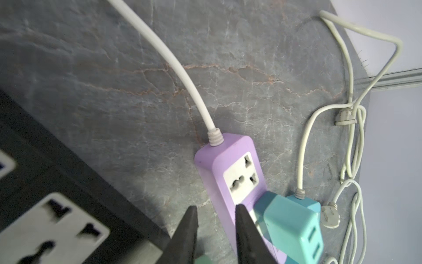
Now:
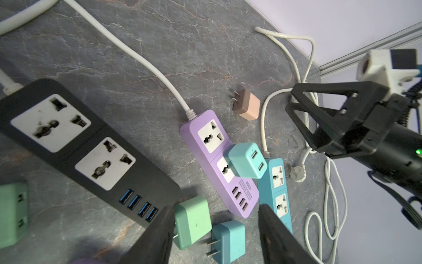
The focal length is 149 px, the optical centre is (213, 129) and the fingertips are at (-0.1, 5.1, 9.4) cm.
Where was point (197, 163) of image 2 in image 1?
[211, 205]
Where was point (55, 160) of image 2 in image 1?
out of view
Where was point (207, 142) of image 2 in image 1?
[235, 188]
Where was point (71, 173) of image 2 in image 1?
out of view
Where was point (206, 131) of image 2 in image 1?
[236, 171]
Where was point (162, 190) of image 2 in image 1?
out of view
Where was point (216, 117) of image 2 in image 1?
[252, 147]
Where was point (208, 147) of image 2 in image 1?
[235, 196]
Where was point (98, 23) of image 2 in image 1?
out of view
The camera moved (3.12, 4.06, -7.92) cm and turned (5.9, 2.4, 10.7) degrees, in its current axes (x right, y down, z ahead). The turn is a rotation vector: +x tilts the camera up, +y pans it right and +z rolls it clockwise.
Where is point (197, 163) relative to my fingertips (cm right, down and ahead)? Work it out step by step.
Same point in image 1: (211, 205)
Lens distortion: small
With the camera's turn undone = (211, 205) rotated by (-5.9, -2.4, -10.7) degrees = (221, 225)
Parallax in y = 225 - 163 = 62 px
Pixels from centre = 225 - 129 = 96 px
Depth = (focal length * move down - pixels from centre * move ahead) / parallax = (149 * 4.06 - 96 * (-7.92)) / 62 = (604.94 - (-760.32)) / 62 = 1365.26 / 62 = 22.0 cm
Right of the camera: about -2.5 cm
Down from the camera: about 4.6 cm
From the fingertips = (right, down, depth) - fingertips = (-2.5, 4.6, 22.0) - (-0.1, 5.1, 9.4) = (-2.4, -0.5, 12.6) cm
Between the fingers? no
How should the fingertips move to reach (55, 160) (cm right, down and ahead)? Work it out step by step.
Same point in image 1: out of view, so can't triangulate
Estimated depth: about 11.9 cm
Right of the camera: about -12.7 cm
Down from the camera: about 2.3 cm
From the fingertips = (right, down, depth) - fingertips = (-12.7, 2.3, 11.9) - (-0.1, 5.1, 9.4) = (-12.6, -2.8, 2.5) cm
Between the fingers? no
